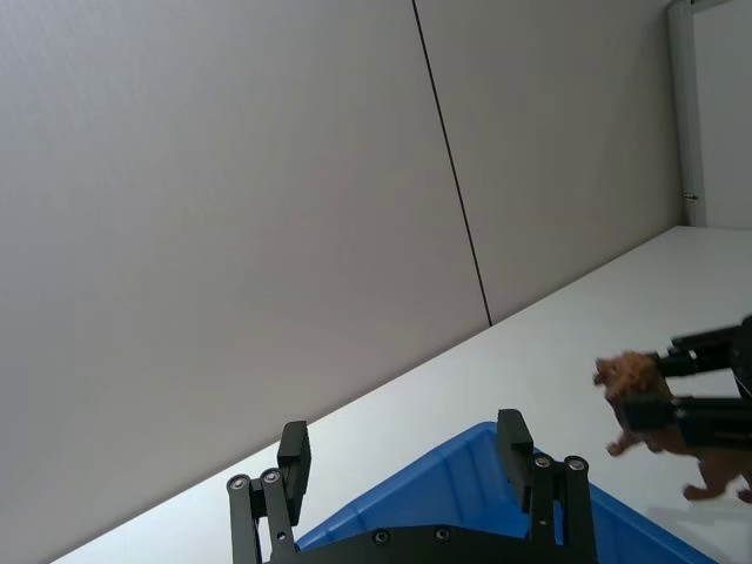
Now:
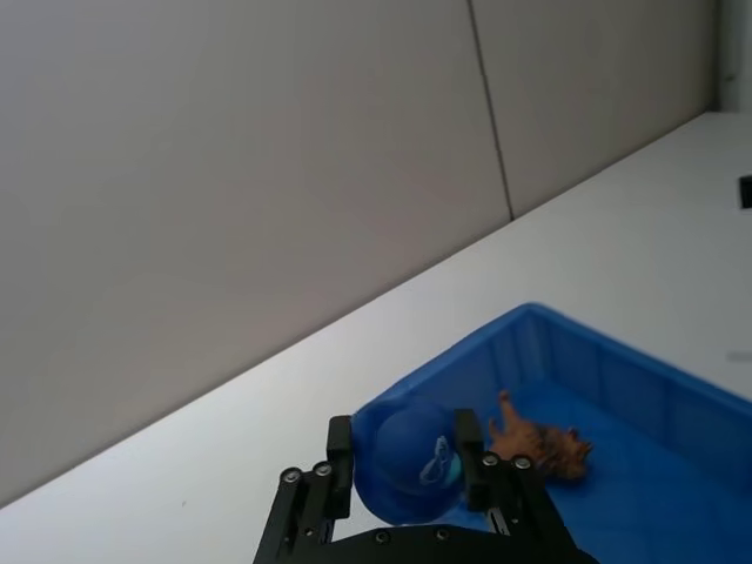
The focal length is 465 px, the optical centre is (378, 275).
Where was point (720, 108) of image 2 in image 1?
[689, 223]
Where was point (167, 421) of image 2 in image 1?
[122, 529]
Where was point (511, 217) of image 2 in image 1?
[489, 323]
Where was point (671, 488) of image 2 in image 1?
out of view
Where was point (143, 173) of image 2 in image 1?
[127, 278]
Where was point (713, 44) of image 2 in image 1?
[675, 167]
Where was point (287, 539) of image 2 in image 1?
on the gripper
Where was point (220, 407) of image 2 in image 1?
[179, 516]
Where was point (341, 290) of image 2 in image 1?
[315, 393]
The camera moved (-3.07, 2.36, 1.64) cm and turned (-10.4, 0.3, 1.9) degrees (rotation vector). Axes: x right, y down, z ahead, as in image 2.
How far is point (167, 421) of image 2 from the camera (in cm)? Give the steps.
In image 1: (122, 529)
Lens distortion: small
Without the rotation = (122, 529) rotated by (10.4, -0.3, -1.9) degrees = (145, 436)
Disparity in x = 145 - 167 = -22 px
Pixels from centre = 145 - 378 = -233 px
Depth = (focal length * move right - pixels from centre * move ahead) / disparity = (465 * (-3.07) - (-233) * 1.64) / (-22) = (-1427.55 - (-382.12)) / (-22) = -1045.43 / (-22) = 47.5 cm
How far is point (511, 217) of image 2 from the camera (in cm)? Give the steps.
In image 1: (489, 323)
Lens distortion: small
Without the rotation = (489, 323) rotated by (10.4, -0.3, -1.9) degrees = (486, 235)
Disparity in x = 486 - 511 = -25 px
Pixels from centre = 486 - 378 = 108 px
Depth = (focal length * move right - pixels from centre * move ahead) / disparity = (465 * (-3.07) - 108 * 1.64) / (-25) = (-1427.55 - 177.12) / (-25) = -1604.67 / (-25) = 64.2 cm
